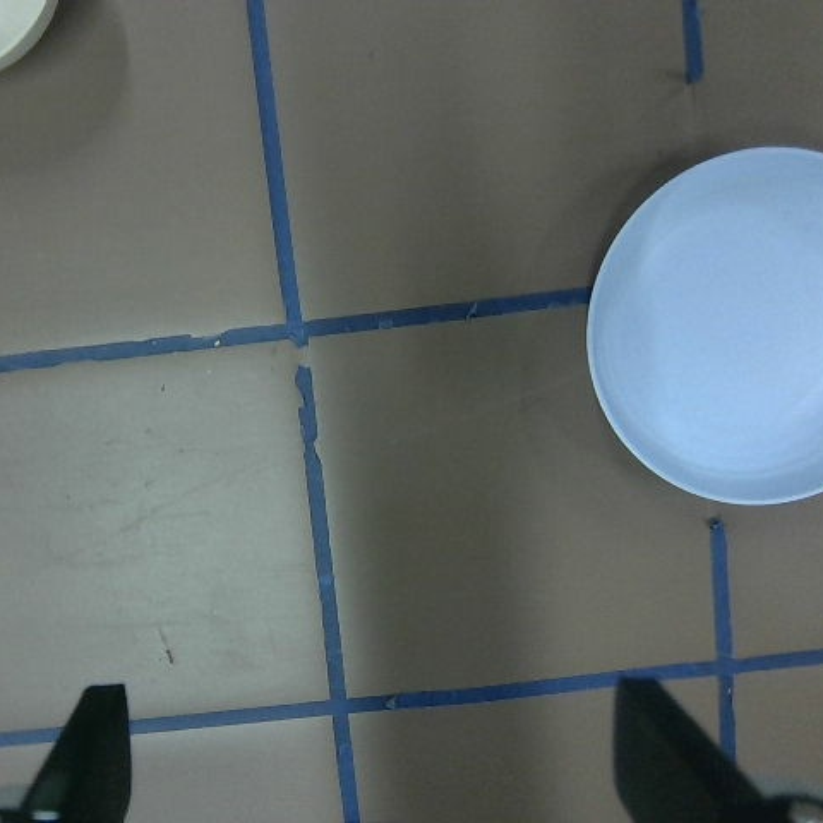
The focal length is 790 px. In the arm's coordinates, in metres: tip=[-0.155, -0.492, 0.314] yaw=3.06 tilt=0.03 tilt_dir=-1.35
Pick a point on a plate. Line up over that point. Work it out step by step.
Plate: at (719, 295)
Where the gripper would land: (333, 465)
Gap right in the image ≈ 0.226 m
Gap up in the image ≈ 0.097 m
Image right, in the arm's axes = (cos(yaw), sin(yaw)) = (cos(3.06), sin(3.06)) = (-0.997, 0.082)
Image up, in the arm's axes = (-sin(yaw), cos(yaw)) = (-0.082, -0.997)
Move = gap right · image right + gap up · image up = 0.226 · (-0.997, 0.082) + 0.097 · (-0.082, -0.997) = (-0.233, -0.078) m
Target = tip + move = (-0.155, -0.492) + (-0.233, -0.078) = (-0.388, -0.570) m
Length of the move = √((-0.233)² + (-0.078)²) = 0.246 m
Lined up already (within 0.02 m)? 0.246 ≥ 0.02, so no
